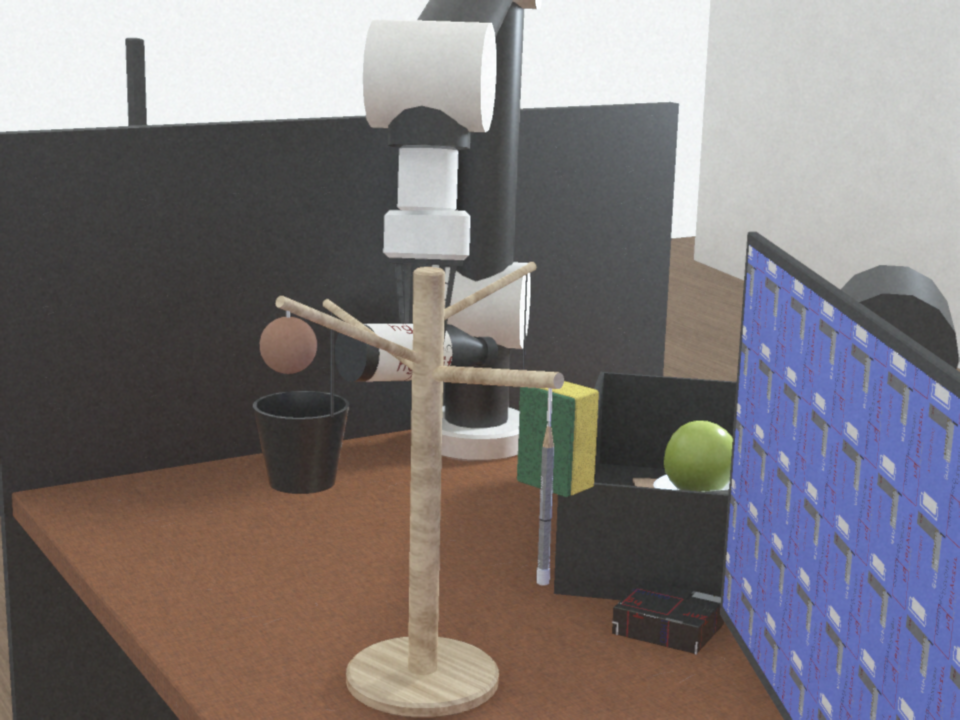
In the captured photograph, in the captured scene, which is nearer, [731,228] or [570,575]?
[570,575]

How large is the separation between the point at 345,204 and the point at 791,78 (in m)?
4.313

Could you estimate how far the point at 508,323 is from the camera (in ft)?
6.284

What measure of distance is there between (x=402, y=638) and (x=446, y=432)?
54.2 centimetres

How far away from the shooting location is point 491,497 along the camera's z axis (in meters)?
1.834

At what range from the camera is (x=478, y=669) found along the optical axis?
138.3 cm

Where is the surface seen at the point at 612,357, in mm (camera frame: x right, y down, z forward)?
(186, -4, 2212)

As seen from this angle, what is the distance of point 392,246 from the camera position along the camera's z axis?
1579 mm

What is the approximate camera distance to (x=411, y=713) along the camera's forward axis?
4.334ft

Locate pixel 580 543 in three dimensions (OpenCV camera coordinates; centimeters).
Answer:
(9.9, 18.2, 155.7)

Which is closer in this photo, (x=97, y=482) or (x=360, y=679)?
(x=360, y=679)

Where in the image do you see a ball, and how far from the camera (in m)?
(288,345), 1.164 m

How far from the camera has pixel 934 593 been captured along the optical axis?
84.5cm

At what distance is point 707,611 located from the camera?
4.849 feet

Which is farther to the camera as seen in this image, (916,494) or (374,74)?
(374,74)

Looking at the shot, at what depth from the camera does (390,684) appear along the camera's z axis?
1.352 m

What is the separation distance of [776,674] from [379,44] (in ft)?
2.365

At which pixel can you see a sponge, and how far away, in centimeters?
[566, 434], 138.4 centimeters

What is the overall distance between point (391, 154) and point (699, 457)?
590 millimetres
